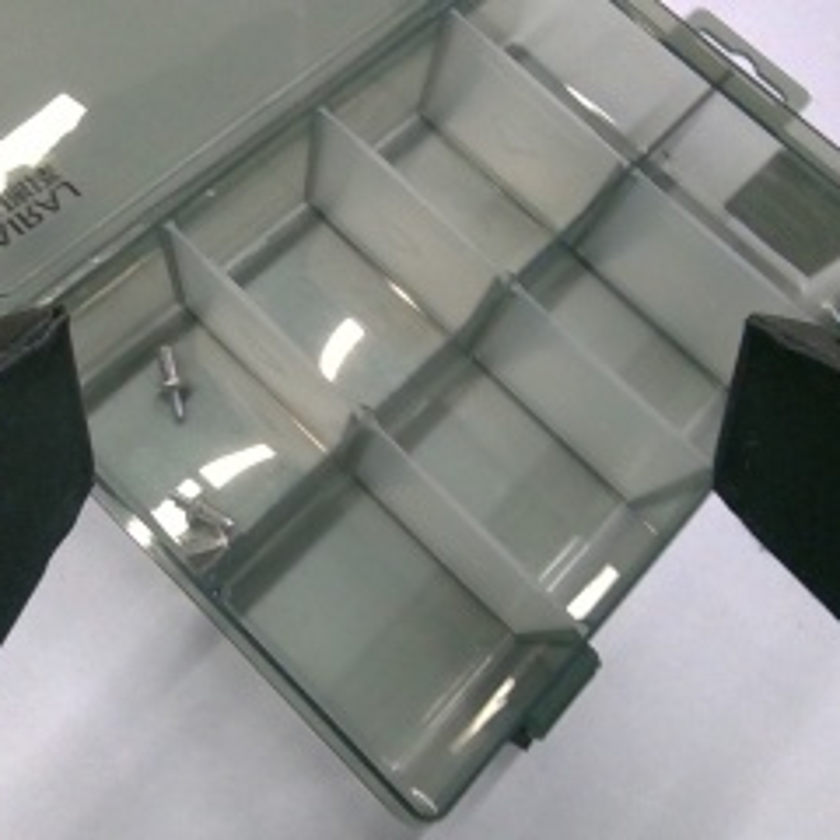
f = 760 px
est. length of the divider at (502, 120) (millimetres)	60
